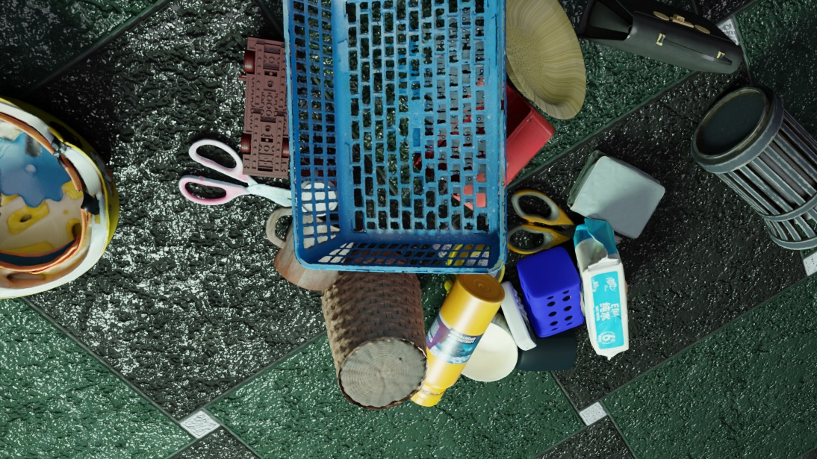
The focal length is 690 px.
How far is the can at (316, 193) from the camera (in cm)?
90.1
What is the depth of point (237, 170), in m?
0.911
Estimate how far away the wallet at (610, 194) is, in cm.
105.2
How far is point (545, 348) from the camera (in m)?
1.103
